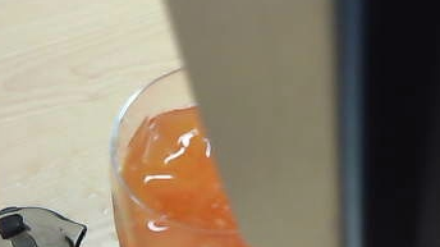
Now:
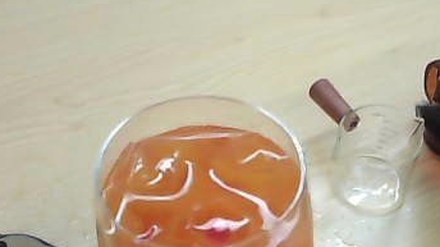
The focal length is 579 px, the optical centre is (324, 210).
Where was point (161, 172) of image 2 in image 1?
[181, 143]
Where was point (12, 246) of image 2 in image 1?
[27, 219]
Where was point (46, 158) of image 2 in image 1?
[63, 129]
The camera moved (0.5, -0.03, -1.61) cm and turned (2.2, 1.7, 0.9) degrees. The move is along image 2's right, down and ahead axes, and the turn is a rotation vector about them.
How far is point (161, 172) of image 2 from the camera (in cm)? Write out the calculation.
In image 1: (181, 143)
Lens distortion: small
Corrected for the turn = (181, 143) rotated by (-2.2, -1.7, -0.9) degrees = (162, 167)
Disparity in y = 167 − 172 = -5 px, too small to triangulate
Depth ≈ 19.7 cm
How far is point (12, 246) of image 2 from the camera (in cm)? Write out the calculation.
In image 1: (27, 219)
Lens distortion: small
Corrected for the turn = (27, 219) rotated by (-2.2, -1.7, -0.9) degrees = (5, 246)
Disparity in x = 5 − 12 = -7 px, too small to triangulate
Depth ≈ 32.5 cm
